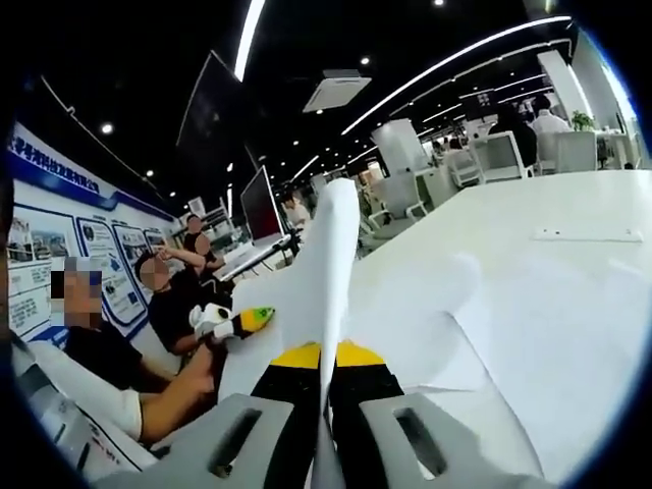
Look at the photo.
**Question:** Need to know the nearer one: the surface at (340, 87) or the surface at (444, 222). Use a full sentence.
**Answer:** In the depth comparison of the surface at (340, 87) and the surface at (444, 222), the closer one is the surface at (444, 222).

**Question:** I want to know how far the surface at (491, 226) is from the camera. Use a full sentence.
**Answer:** From the viewpoint of this photo, the surface at (491, 226) is 0.407 m away.

**Question:** How far is the surface at (204, 90) from where the picture was taken? Use a full sentence.
**Answer:** The range from the camera to the surface at (204, 90) is 0.512 m.

**Question:** Could you estimate how far the surface at (145, 224) is from the camera? Use a full sentence.
**Answer:** The depth of the surface at (145, 224) is 2.659 m.

**Question:** what is distance of the surface at (431, 238) to the camera
Use a full sentence.
**Answer:** The surface at (431, 238) has a depth from the camera of 0.527 m.

**Question:** In this photo, does the surface at (434, 230) lie less than 0.8 m from the point the shot was taken from?
**Answer:** Yes

**Question:** What is the Euclidean distance between the surface at (145, 224) and the surface at (434, 230)? Use a full sentence.
**Answer:** Taking depth into account, the surface at (145, 224) and the surface at (434, 230) are 3.995 m apart.

